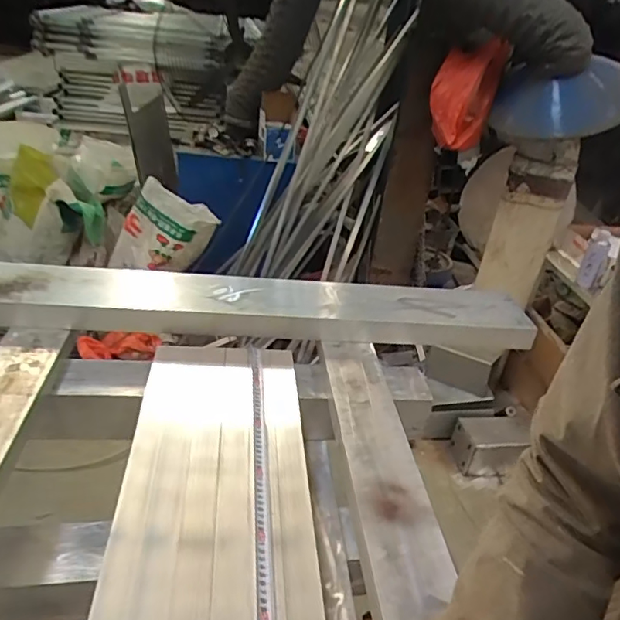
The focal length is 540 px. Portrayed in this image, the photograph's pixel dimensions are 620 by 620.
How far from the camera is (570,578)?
14.61 inches

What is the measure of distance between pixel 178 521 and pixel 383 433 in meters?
0.319

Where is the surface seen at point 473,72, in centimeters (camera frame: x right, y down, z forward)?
(48.2, -70.1, 158.8)

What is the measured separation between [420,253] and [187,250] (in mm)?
898

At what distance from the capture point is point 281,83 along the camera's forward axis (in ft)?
7.291

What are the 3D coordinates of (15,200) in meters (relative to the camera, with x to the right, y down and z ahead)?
(-1.098, -0.408, 2.009)

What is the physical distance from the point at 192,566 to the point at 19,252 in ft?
5.895

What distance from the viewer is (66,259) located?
2.128m

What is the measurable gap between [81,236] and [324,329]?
1.431 m

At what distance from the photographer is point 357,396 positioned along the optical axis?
0.873m

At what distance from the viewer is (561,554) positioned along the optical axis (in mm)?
377

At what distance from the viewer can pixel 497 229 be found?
5.943 feet

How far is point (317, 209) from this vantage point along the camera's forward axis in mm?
2124

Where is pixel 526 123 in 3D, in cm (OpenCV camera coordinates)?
(63.3, -54.5, 157.0)

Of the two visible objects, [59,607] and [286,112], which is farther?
[286,112]

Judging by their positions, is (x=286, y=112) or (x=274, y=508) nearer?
(x=274, y=508)

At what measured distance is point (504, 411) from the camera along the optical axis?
1.876 m

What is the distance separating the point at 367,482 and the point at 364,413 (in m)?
0.140

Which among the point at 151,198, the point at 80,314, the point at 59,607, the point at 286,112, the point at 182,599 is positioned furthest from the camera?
the point at 286,112

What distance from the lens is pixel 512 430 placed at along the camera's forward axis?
181.6 cm

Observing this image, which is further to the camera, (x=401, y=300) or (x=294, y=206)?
(x=294, y=206)

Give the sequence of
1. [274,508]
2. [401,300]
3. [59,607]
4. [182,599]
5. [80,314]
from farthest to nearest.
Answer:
[401,300]
[80,314]
[59,607]
[274,508]
[182,599]

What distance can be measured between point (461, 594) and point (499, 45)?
1625mm
